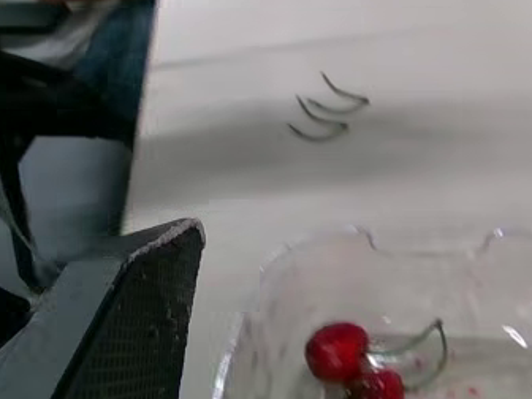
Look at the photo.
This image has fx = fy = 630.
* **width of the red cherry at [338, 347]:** 28 mm
